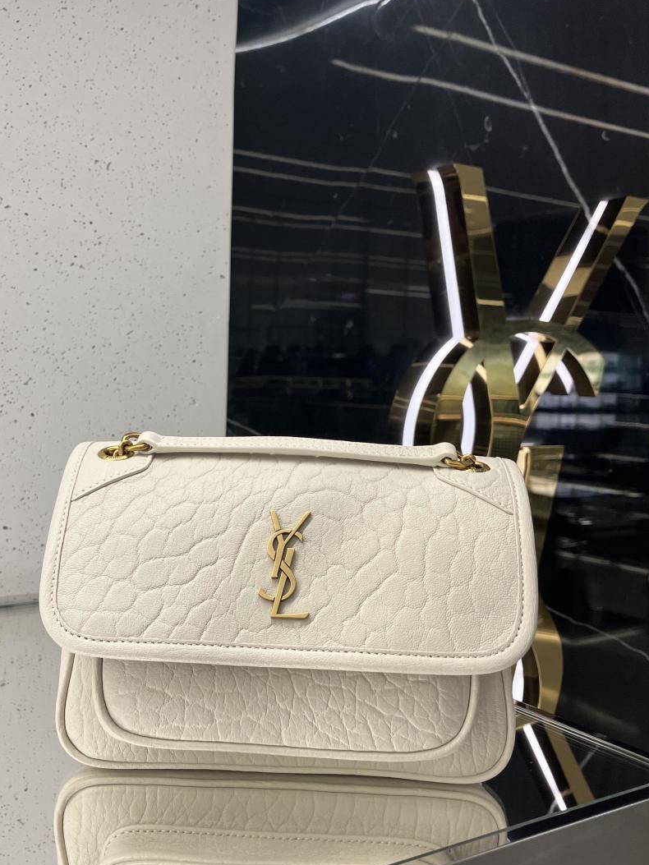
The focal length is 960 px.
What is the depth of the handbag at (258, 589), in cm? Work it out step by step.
Edges: (39, 607), (537, 607)
Physical span ≈ 31.1 cm
Apparent span = 537 - 39 = 498 px
Depth = focal length * physical span / apparent span = 960 * 31.1 / 498 = 60.0 cm
